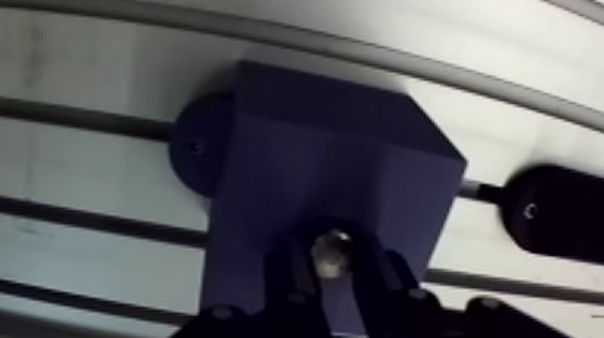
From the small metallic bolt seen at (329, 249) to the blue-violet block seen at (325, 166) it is 2.6 cm.
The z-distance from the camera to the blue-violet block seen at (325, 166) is 17.2 cm.
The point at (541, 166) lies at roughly 25.9 cm from the camera.
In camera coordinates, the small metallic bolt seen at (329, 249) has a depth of 17.5 cm.
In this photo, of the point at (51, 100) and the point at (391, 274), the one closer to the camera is the point at (391, 274).
